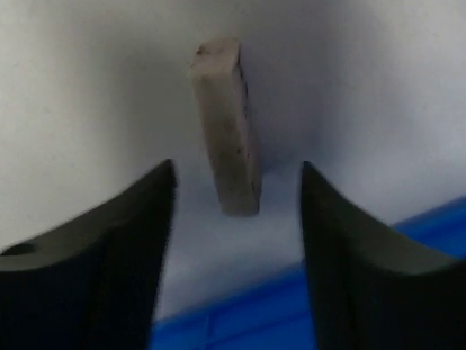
Query: How far back from the lens is the blue tray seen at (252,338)?
Result: roughly 17.3 centimeters
Query: Estimate the left/right move needed to align the gripper with the blue tray.
Result: 0.6 centimeters right
